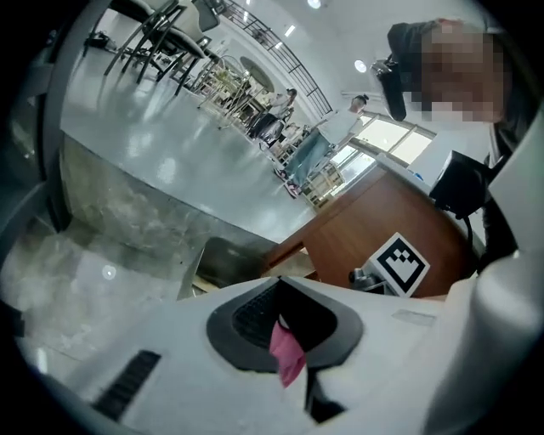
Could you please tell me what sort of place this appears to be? It appears to be a large, bright indoor workspace with a shiny floor and ceiling lights.
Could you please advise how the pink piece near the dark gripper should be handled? Grip it gently.
How much farther off is the point at (354, 168) than the polished grey floor near (187, 161)? Approximately 306.7 centimeters
Next: the point at (376, 126) or the point at (263, 261), which is closer to the camera? The point at (263, 261)
What is the depth value of the point at (231, 215)? Approximately 48.7 centimeters
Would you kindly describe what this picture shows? A tilted wide-angle view shows a pink item by a dark gripper in front of a white surface, with a brown wooden panel, a black-and-white square marker, chairs and people in a bright room beyond.
What depth does the camera see the point at (367, 214) at? Approximately 33.7 centimeters
